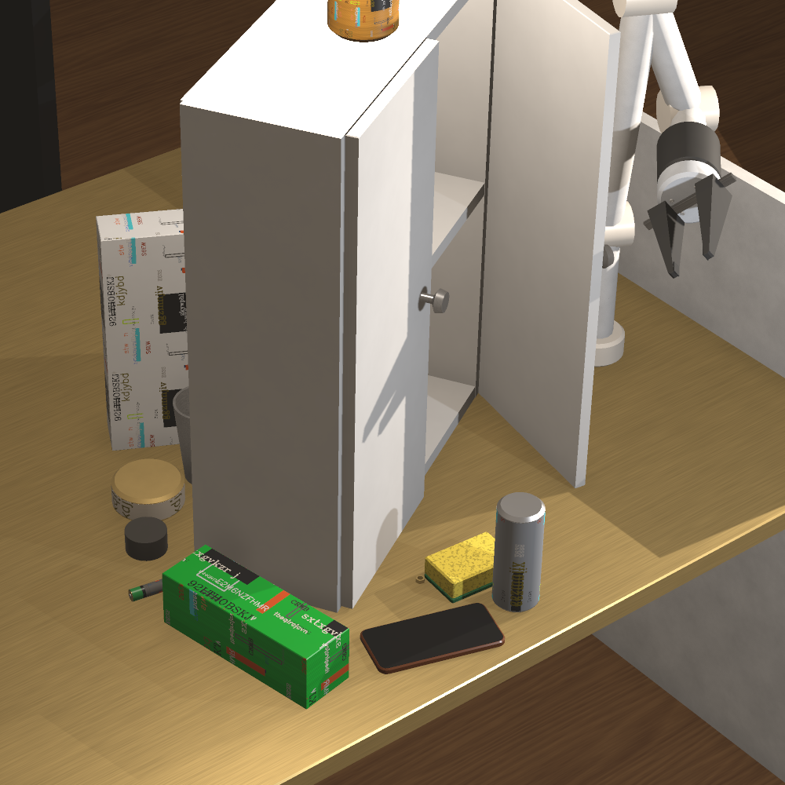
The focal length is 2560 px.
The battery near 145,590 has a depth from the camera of two hundred eighty-four centimetres.
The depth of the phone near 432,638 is two hundred seventy-nine centimetres.
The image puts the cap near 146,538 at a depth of two hundred eighty-nine centimetres.
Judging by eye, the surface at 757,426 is three hundred fourteen centimetres from the camera.
